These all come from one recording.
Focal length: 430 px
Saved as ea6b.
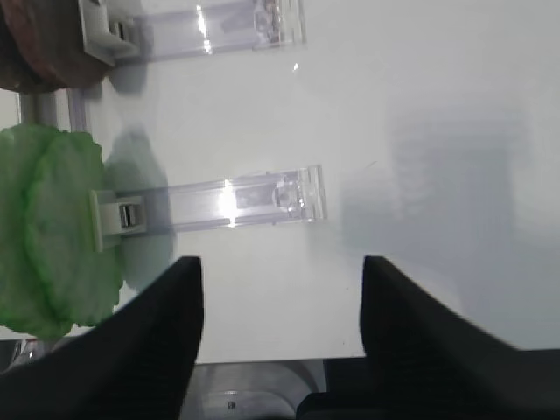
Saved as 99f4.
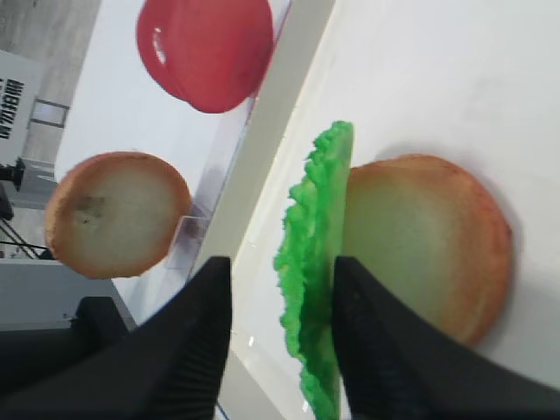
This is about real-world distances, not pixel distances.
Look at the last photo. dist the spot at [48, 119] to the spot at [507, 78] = 3586 mm
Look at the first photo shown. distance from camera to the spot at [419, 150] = 286 mm
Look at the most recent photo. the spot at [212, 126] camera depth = 342 mm
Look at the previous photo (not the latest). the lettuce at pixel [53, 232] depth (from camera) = 218 mm
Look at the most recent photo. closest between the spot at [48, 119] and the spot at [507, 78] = the spot at [507, 78]
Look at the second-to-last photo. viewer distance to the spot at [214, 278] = 301 mm
